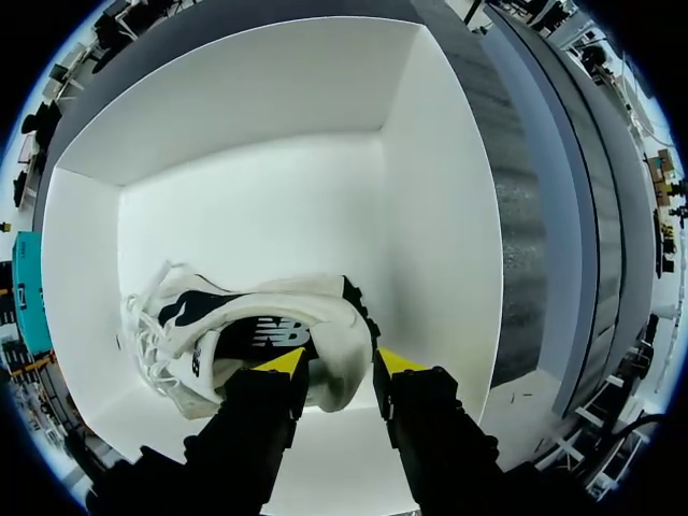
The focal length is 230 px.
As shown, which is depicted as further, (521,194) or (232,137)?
(521,194)

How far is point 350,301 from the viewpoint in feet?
0.647

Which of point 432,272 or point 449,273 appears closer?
point 449,273

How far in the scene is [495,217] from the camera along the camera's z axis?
72mm

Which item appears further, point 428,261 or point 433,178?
point 428,261

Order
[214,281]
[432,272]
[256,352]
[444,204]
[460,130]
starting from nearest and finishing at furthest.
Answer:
[460,130] → [444,204] → [432,272] → [256,352] → [214,281]

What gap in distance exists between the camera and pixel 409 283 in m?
0.182

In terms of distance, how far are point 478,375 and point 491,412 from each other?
0.897 feet

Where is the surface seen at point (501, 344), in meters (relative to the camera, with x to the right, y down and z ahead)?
(0.200, 0.102, 0.221)

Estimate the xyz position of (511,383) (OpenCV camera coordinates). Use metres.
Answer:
(0.244, 0.173, 0.225)

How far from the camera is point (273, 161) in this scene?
208 millimetres

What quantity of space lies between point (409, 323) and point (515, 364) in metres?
0.206

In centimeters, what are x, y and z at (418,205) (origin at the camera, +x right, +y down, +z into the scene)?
(5.3, -4.0, 14.8)

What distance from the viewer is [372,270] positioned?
0.210m

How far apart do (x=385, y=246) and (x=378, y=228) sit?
0.060 ft

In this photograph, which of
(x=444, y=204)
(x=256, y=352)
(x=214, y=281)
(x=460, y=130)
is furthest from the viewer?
(x=214, y=281)

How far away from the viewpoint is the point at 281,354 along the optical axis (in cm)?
17.3

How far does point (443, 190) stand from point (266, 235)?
0.161 metres

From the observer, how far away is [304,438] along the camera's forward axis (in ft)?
0.540

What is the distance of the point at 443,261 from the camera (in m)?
0.120

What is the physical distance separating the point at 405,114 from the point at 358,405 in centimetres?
27.6

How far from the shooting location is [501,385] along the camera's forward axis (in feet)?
0.737

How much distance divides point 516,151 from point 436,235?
0.248m
